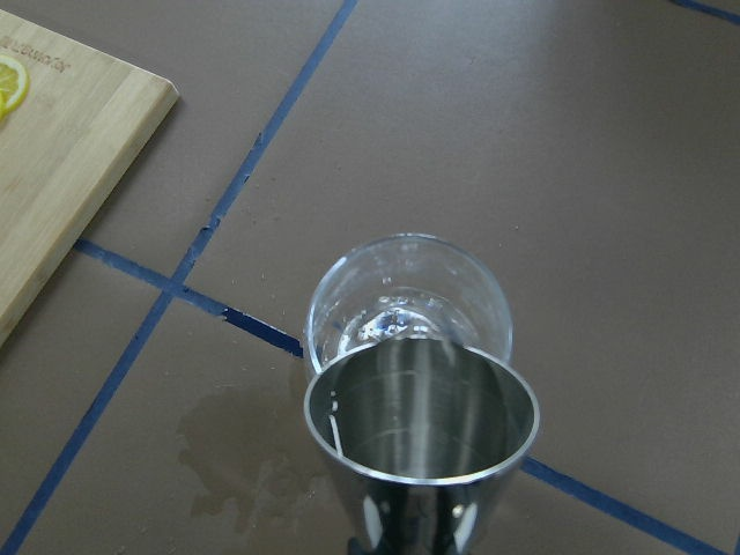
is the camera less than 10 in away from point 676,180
no
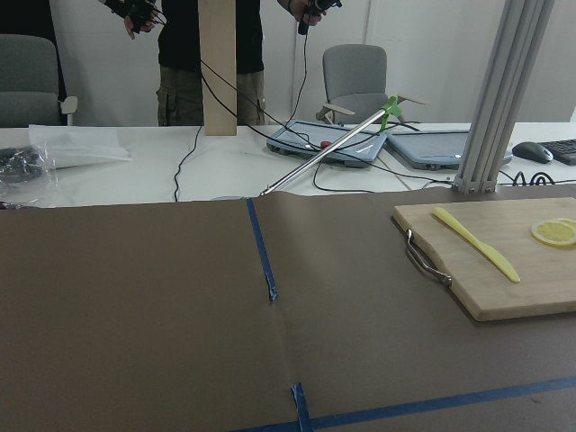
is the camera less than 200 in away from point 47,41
yes
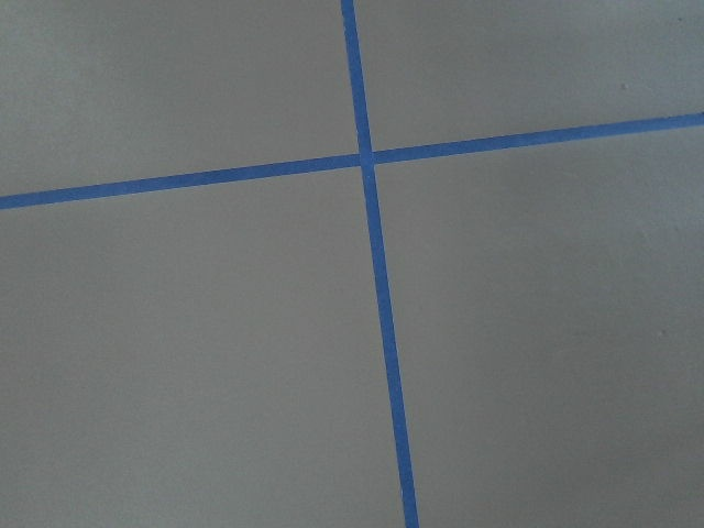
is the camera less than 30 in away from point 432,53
yes
